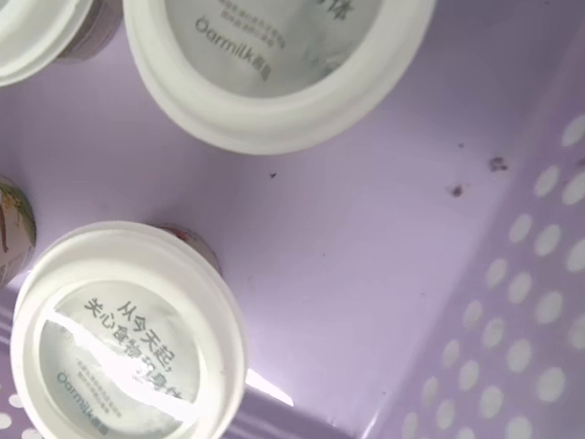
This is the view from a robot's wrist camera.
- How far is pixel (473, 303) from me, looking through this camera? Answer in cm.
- 19.2 cm
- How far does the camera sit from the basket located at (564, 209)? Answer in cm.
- 17.1 cm
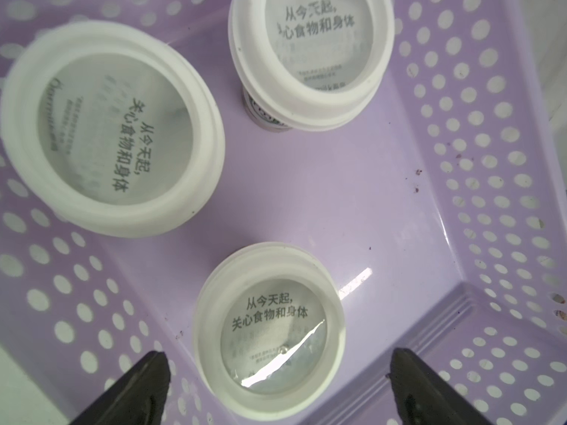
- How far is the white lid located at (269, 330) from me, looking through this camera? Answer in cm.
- 10.6 cm
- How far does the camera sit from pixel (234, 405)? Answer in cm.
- 10.0 cm
